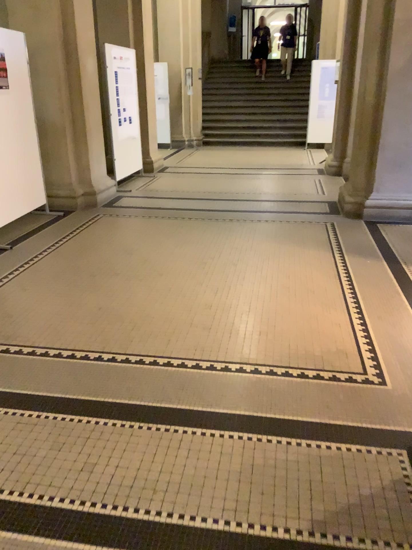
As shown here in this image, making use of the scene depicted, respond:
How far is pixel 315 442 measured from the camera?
6.27 ft

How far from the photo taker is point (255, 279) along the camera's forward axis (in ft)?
11.6

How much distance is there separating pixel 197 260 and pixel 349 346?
1678mm

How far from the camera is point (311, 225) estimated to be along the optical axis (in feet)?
15.8

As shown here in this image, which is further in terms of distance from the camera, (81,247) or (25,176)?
(25,176)

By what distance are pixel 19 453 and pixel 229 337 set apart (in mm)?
1304

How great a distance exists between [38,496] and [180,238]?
10.0ft

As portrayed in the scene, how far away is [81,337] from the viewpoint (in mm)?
2775

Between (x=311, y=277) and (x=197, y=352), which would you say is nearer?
(x=197, y=352)

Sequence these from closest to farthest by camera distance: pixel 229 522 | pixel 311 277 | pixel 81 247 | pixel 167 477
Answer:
pixel 229 522 → pixel 167 477 → pixel 311 277 → pixel 81 247

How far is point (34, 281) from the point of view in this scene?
3590 mm

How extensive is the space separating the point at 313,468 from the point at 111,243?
3.12 metres

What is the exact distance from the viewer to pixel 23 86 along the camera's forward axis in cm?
474

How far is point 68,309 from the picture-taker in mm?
3129

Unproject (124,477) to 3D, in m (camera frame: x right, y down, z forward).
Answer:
(-0.31, 0.80, 1.76)

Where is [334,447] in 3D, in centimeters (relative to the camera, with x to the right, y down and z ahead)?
(53, 73, 189)

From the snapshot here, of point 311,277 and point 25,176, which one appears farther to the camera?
point 25,176

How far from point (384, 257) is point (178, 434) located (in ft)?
8.81

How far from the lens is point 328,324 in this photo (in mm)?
2867

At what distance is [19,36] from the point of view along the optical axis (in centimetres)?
468

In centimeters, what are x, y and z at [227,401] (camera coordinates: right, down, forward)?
(11, 63, 218)

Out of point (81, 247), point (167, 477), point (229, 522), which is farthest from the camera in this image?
point (81, 247)

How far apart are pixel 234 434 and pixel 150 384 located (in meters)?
0.54
